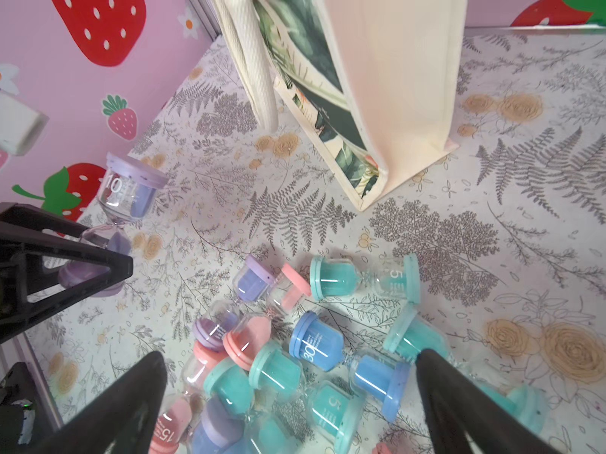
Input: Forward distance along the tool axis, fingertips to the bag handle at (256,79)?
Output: about 16.6 centimetres
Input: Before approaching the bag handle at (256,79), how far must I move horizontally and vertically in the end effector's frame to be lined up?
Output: 2.8 centimetres left; 9.3 centimetres up
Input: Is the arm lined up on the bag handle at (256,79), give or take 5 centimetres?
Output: no
